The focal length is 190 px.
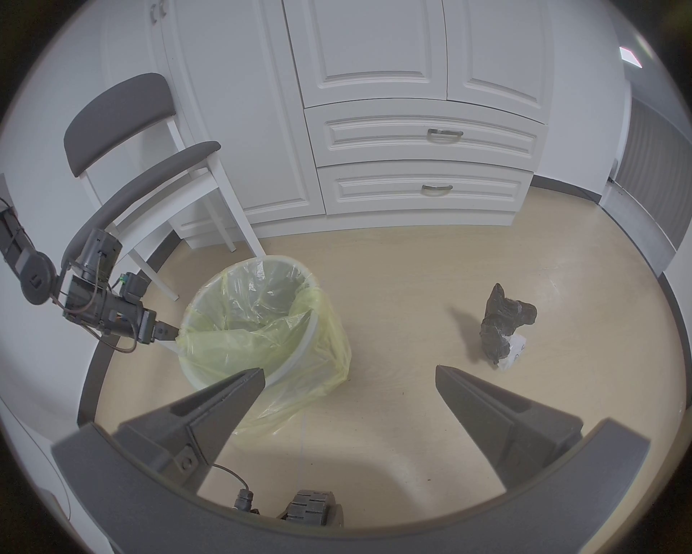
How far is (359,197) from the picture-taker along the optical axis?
62.4cm

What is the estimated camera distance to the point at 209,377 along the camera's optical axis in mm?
176

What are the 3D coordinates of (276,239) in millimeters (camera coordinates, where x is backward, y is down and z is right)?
(-762, -162, -293)

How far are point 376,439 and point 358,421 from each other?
5.2cm

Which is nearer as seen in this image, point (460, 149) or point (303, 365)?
point (303, 365)

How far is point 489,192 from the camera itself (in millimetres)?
545

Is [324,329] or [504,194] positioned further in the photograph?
[504,194]

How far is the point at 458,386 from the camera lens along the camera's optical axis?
70 millimetres

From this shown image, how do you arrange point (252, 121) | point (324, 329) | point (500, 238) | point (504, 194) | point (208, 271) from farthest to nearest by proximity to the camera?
point (208, 271), point (500, 238), point (504, 194), point (252, 121), point (324, 329)

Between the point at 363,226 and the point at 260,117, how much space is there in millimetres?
521

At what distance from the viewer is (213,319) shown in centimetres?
27.8

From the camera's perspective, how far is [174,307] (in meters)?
0.581

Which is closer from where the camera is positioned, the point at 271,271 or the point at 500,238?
the point at 271,271

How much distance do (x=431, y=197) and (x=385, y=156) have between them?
224 millimetres

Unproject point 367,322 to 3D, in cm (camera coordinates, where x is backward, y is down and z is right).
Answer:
(-47.0, 11.4, 5.6)

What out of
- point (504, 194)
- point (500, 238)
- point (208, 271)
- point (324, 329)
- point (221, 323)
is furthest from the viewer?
point (208, 271)

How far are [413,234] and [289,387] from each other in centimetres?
64.8

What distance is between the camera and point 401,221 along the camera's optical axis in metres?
0.695

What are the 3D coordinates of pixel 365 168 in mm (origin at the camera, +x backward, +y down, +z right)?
(-539, -345, 63)

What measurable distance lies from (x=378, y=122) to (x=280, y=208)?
1.464 feet

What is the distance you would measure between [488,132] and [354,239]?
0.583 metres

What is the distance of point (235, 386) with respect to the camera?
0.063m

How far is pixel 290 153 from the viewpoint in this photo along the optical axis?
1.663 ft
